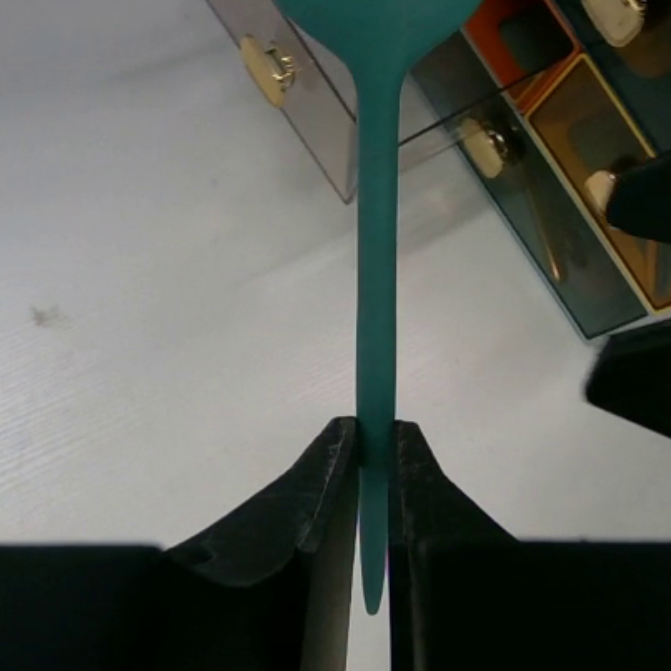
the gold knob width, estimated:
22mm
the gold knob len:
33mm
the gold knob/the teal spoon farther from lens:
the gold knob
